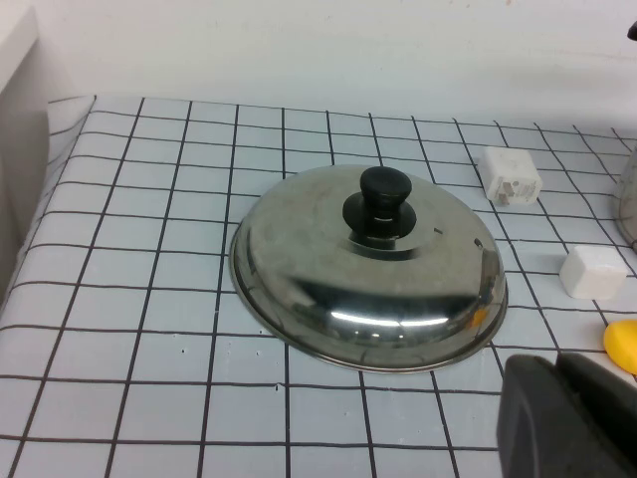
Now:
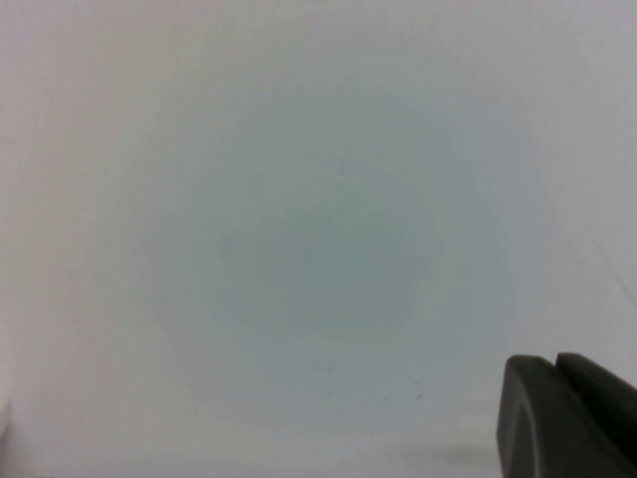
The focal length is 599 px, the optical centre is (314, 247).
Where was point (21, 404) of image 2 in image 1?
[40, 13]
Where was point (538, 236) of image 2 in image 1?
out of view
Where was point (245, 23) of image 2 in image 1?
out of view
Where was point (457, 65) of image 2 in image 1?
out of view
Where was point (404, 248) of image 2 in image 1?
out of view
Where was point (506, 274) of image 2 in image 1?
out of view
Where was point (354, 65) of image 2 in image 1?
out of view
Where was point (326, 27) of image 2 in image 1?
out of view
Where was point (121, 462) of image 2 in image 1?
[163, 83]
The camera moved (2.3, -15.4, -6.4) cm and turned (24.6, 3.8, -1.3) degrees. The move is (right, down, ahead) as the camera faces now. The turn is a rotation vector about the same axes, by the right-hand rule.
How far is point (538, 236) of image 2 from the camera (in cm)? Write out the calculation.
Same point in image 1: out of view, so can't triangulate
Estimated depth: about 70.6 cm
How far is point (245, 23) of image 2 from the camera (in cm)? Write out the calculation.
Same point in image 1: out of view, so can't triangulate
Estimated depth: about 62.5 cm
